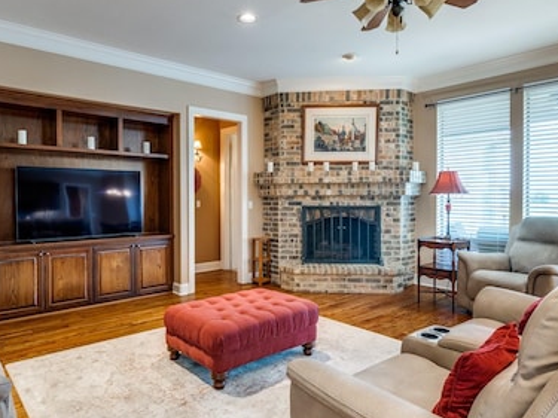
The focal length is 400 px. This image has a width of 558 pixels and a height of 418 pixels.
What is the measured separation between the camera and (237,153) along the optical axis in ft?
18.8

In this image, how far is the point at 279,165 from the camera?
5.56 m

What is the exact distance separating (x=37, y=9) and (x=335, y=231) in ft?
13.8

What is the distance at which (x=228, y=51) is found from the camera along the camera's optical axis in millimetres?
4286

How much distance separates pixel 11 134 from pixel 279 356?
11.5 feet

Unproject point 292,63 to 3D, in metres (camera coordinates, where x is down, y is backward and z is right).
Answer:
(-1.73, -4.76, 0.14)

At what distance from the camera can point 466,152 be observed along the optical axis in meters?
5.24

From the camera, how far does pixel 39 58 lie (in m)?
3.75

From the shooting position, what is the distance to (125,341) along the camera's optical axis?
3.31 metres

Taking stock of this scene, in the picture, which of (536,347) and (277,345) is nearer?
(536,347)

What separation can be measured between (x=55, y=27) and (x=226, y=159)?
11.4 ft

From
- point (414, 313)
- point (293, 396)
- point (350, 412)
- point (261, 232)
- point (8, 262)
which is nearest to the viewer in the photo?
point (350, 412)

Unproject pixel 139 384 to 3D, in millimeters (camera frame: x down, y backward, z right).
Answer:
(1145, -2572, -922)

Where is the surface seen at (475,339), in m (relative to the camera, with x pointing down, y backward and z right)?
(0.64, -2.05, 0.94)

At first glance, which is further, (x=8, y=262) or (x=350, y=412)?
(x=8, y=262)

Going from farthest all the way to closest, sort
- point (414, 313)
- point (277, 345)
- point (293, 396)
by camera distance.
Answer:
point (414, 313) > point (277, 345) > point (293, 396)

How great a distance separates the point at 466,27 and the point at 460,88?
1487 millimetres

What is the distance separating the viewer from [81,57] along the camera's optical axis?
13.2ft

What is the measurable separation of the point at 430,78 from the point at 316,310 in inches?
151

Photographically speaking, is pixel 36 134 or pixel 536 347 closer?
pixel 536 347

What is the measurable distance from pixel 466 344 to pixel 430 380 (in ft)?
1.07

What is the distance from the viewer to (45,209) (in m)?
4.05

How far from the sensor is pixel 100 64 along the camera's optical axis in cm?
419
